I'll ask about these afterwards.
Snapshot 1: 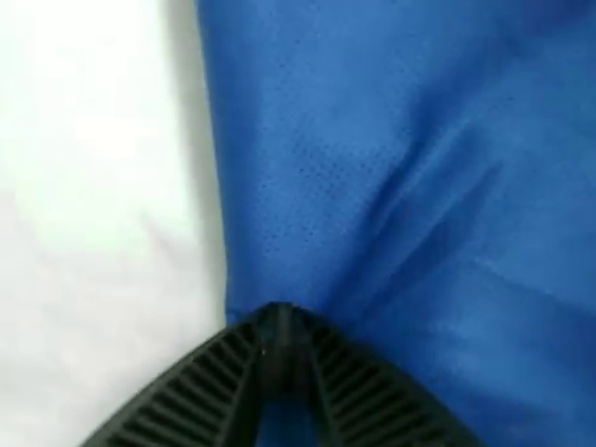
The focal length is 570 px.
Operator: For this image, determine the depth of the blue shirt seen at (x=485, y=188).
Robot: 125 mm
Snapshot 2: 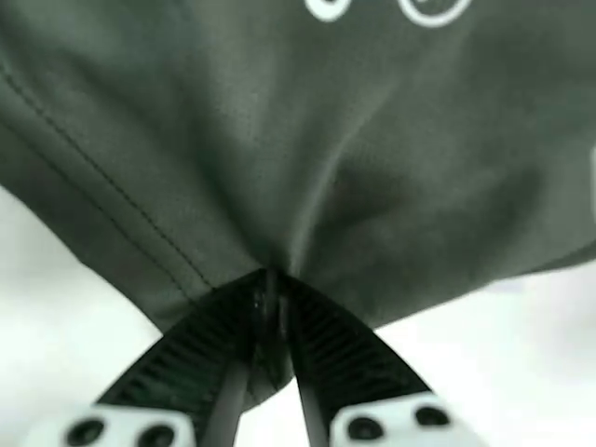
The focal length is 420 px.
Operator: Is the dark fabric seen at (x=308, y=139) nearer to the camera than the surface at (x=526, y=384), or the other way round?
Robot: the dark fabric seen at (x=308, y=139)
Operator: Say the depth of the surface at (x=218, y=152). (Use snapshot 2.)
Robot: 107 mm
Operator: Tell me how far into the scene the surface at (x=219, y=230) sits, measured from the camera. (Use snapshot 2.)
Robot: 118 mm
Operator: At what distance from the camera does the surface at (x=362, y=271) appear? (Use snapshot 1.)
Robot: 126 mm
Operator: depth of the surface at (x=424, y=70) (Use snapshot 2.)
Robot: 105 mm
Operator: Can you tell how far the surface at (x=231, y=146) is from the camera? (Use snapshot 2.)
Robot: 106 mm
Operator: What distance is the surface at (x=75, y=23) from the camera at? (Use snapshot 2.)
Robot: 92 mm
